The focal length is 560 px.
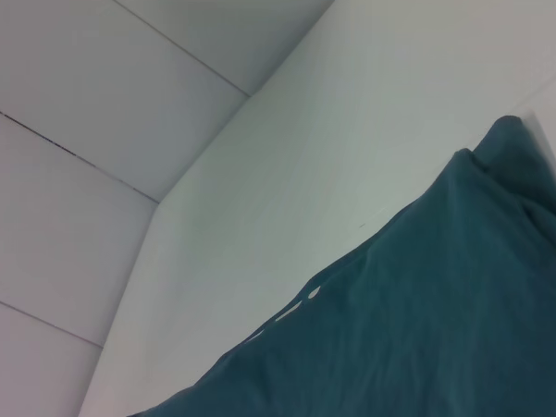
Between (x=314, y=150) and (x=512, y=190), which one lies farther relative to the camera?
(x=314, y=150)

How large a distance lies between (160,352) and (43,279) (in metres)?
0.428

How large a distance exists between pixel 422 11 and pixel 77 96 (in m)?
0.745

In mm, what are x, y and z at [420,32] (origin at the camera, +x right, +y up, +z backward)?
(148, 182, -584)

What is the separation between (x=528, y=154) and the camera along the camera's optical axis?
34.0 cm

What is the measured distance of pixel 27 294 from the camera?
1041mm

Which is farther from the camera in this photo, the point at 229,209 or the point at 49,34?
the point at 49,34

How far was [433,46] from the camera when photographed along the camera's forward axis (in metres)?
0.542

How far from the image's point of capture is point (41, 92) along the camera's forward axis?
1.113m

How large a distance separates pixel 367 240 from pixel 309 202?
14.8cm

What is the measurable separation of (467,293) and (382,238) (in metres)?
0.120

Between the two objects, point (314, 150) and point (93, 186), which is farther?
point (93, 186)

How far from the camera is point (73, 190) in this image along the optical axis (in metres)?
1.203

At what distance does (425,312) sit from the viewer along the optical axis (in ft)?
1.136

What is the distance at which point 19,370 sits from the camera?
0.966 m

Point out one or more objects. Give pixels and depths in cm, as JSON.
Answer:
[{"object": "shirt", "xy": [397, 356], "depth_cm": 35.4}]

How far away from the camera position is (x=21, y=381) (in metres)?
0.958

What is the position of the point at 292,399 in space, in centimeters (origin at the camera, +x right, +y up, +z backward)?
(1.1, -14.7, -43.2)
